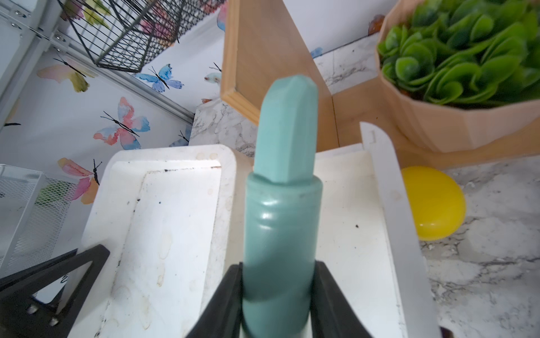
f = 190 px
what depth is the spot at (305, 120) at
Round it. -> 7 centimeters
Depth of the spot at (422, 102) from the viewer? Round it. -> 14 centimeters
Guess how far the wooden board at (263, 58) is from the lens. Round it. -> 13 centimeters
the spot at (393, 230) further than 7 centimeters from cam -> yes
